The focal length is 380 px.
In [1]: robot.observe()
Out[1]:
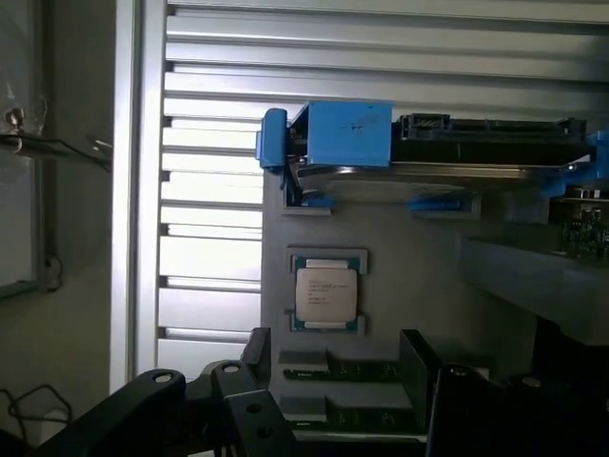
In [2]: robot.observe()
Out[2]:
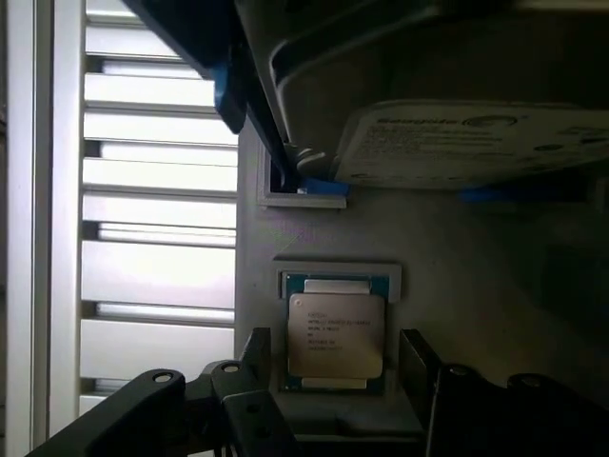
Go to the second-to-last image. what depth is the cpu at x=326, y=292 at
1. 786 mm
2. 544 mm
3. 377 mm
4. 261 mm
4. 261 mm
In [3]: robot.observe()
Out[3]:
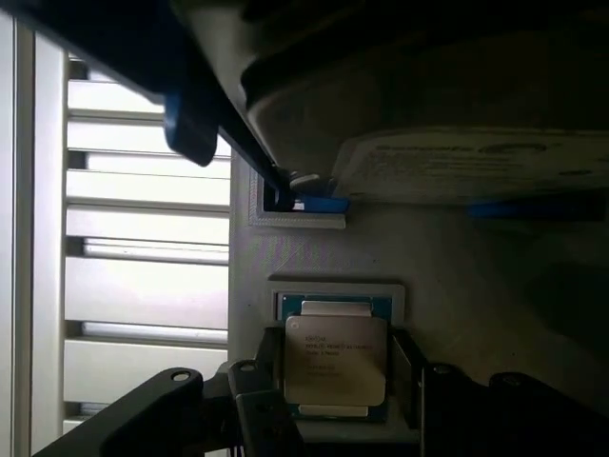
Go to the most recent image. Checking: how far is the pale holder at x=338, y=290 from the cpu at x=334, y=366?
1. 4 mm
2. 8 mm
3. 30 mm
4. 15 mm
3. 30 mm
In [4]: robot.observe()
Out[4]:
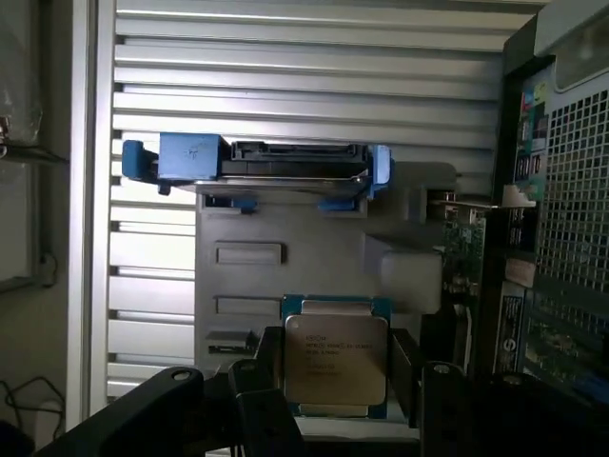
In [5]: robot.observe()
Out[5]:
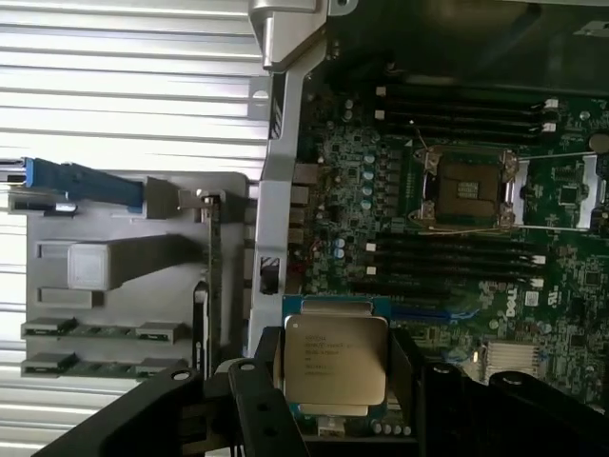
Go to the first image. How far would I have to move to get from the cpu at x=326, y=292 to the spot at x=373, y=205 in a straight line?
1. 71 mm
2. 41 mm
1. 71 mm
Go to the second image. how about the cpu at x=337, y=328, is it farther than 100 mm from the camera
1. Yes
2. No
1. Yes
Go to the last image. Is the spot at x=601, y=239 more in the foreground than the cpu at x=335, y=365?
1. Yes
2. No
2. No
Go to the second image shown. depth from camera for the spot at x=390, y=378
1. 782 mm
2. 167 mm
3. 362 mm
2. 167 mm
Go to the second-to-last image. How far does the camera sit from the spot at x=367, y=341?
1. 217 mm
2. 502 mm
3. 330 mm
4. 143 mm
4. 143 mm
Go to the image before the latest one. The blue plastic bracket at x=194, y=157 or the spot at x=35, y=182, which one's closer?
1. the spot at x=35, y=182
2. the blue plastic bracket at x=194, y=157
2. the blue plastic bracket at x=194, y=157
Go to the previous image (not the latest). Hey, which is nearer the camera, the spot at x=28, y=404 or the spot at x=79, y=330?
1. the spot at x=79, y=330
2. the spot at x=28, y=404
1. the spot at x=79, y=330
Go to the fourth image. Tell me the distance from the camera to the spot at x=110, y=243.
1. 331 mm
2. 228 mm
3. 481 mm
1. 331 mm
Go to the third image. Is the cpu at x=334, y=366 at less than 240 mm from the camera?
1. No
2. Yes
2. Yes
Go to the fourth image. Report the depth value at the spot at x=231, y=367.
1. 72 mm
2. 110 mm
2. 110 mm
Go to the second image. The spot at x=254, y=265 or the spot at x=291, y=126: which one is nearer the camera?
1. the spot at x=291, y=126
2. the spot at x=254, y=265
1. the spot at x=291, y=126
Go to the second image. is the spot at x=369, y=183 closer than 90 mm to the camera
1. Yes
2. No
2. No
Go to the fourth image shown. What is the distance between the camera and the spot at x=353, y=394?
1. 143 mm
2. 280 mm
1. 143 mm
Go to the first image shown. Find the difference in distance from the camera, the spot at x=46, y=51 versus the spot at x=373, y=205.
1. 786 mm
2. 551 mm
1. 786 mm
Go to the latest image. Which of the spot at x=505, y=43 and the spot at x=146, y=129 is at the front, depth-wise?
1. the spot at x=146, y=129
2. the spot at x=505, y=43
2. the spot at x=505, y=43
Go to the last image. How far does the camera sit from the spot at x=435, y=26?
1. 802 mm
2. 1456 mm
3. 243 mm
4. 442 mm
3. 243 mm
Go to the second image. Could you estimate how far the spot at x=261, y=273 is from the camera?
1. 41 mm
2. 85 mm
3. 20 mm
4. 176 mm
4. 176 mm
